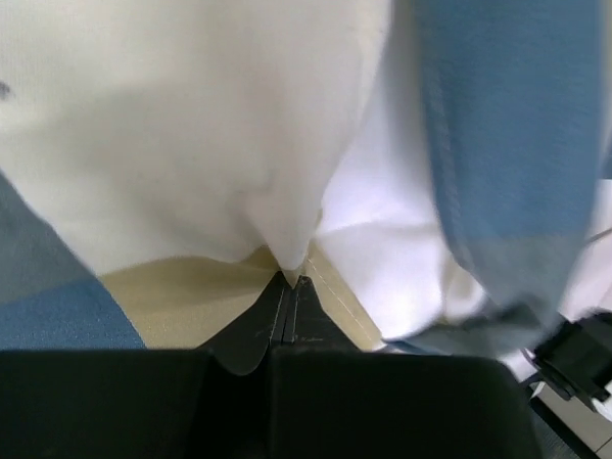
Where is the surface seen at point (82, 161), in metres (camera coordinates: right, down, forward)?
(-0.064, -0.019, 0.114)

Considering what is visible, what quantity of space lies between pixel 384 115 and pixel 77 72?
10.2 centimetres

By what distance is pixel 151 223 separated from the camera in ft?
0.43

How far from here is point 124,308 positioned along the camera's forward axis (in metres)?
0.13

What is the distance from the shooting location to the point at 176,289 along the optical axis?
5.55 inches

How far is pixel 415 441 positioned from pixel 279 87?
120 mm

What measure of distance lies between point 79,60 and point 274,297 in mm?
82

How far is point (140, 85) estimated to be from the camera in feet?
0.37

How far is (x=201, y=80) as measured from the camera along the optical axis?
0.12m

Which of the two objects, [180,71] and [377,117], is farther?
[377,117]

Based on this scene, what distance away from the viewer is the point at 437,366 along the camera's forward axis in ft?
0.11

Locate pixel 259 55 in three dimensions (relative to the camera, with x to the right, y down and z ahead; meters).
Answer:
(-0.014, -0.053, 0.123)

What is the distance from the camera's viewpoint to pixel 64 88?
0.348ft

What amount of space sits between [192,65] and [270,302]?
0.07 metres

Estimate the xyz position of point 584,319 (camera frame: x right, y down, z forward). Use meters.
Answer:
(0.348, 0.112, 0.493)

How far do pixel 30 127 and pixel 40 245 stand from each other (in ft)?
0.11

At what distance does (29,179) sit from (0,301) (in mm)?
37

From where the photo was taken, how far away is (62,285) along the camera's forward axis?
12.1cm

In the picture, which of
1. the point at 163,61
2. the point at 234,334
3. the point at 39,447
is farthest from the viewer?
the point at 163,61

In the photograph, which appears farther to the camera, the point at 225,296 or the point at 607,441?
the point at 607,441

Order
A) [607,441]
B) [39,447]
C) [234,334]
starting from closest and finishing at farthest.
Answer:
[39,447] → [234,334] → [607,441]

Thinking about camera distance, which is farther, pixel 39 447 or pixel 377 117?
pixel 377 117

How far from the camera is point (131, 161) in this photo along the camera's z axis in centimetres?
11.9
